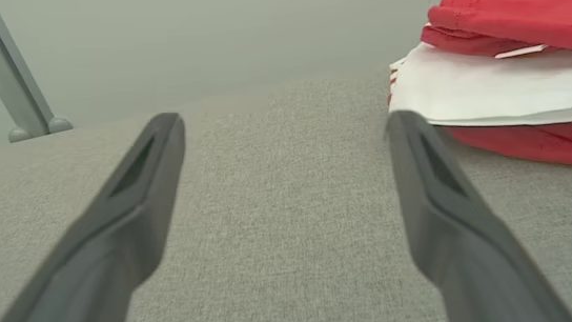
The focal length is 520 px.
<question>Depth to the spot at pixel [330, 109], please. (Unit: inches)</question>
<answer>15.6 inches</answer>
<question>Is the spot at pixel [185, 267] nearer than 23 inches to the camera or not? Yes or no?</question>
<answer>yes</answer>
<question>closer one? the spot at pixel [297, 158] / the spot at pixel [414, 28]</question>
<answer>the spot at pixel [297, 158]</answer>
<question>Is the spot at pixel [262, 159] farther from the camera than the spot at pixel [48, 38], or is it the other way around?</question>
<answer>the spot at pixel [48, 38]</answer>
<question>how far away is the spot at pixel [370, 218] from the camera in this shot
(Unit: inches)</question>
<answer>11.5 inches</answer>
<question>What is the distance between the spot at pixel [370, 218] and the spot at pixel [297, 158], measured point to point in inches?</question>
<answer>3.1 inches</answer>
